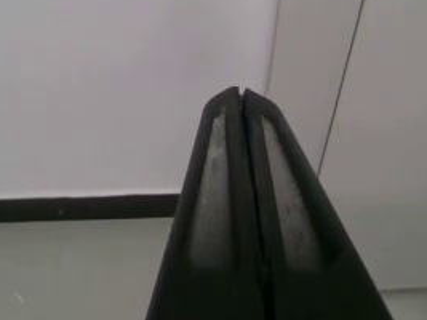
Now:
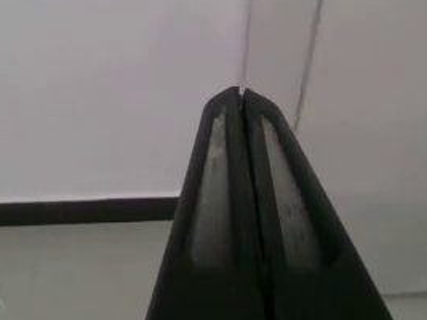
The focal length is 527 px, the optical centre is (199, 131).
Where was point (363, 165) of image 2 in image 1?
[395, 159]
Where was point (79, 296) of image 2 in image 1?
[102, 290]
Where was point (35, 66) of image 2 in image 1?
[65, 62]
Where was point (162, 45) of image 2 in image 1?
[190, 42]
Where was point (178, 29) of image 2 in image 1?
[206, 26]
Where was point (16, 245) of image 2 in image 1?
[40, 240]
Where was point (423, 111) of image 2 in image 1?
out of view
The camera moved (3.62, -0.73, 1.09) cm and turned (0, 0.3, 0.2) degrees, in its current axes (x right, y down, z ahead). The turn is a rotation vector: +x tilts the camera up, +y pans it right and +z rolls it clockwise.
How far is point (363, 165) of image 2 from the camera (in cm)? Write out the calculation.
In image 1: (395, 159)
Lens distortion: small
Corrected for the turn = (395, 159) rotated by (0, -0.3, -0.2) degrees = (392, 158)
Disparity in x = 392 − 363 = 29 px
Pixels from centre = 392 − 199 = 193 px
Depth = (focal length × move right − pixels from centre × move ahead) ÷ disparity = (527 × 3.62 − 193 × 1.09) ÷ 29 = (1907.74 − 210.37) ÷ 29 = 1697.37 ÷ 29 = 58.5 cm
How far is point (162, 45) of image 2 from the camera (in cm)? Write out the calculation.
In image 1: (190, 42)
Lens distortion: small
Corrected for the turn = (190, 42) rotated by (0, -0.3, -0.2) degrees = (187, 42)
Disparity in x = 187 − 162 = 25 px
Pixels from centre = 187 − 199 = -12 px
Depth = (focal length × move right − pixels from centre × move ahead) ÷ disparity = (527 × 3.62 − (-12) × 1.09) ÷ 25 = (1907.74 − (-13.08)) ÷ 25 = 1920.82 ÷ 25 = 76.8 cm
